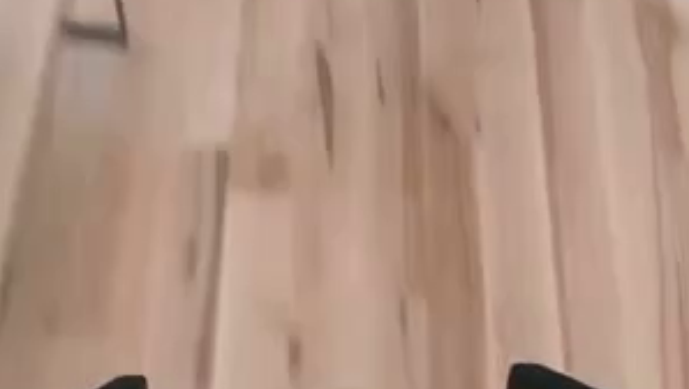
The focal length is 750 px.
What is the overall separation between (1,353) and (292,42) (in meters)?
0.299

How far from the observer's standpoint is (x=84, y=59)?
0.526 metres

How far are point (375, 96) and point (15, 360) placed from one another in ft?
1.004

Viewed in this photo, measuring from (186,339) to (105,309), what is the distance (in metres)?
0.054

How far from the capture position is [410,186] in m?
0.528

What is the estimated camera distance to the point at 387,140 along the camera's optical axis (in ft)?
1.775

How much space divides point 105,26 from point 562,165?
0.343 metres

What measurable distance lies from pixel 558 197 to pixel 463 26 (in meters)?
0.152

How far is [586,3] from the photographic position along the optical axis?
2.072 ft

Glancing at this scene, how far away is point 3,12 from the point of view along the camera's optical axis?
0.359 m

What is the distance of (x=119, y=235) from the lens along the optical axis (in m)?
0.473

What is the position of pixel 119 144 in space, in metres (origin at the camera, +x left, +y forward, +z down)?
(0.154, 0.502, -0.034)

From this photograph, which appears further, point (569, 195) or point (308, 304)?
point (569, 195)

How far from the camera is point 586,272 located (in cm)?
52.4

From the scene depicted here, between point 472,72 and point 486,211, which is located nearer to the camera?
point 486,211

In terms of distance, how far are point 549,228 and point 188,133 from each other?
0.841 feet

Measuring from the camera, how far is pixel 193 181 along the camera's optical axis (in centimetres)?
49.9

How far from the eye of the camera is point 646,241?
1.782 feet

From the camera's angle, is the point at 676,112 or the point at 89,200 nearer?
the point at 89,200

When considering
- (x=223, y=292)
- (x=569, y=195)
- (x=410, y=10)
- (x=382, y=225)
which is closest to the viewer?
(x=223, y=292)

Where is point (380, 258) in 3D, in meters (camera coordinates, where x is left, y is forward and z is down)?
(-0.022, 0.500, 0.043)

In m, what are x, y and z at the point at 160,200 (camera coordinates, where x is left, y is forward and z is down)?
(0.122, 0.489, 0.004)

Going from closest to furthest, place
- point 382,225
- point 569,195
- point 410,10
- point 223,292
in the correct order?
point 223,292
point 382,225
point 569,195
point 410,10
